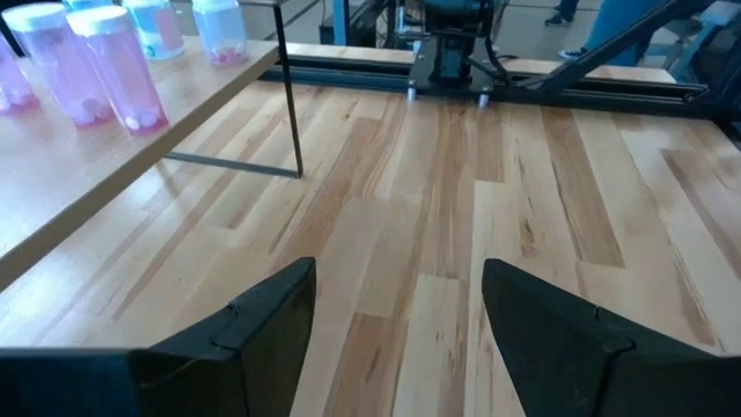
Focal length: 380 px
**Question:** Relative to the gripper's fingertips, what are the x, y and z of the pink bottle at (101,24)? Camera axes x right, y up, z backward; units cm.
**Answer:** (-14.0, 10.8, -6.7)

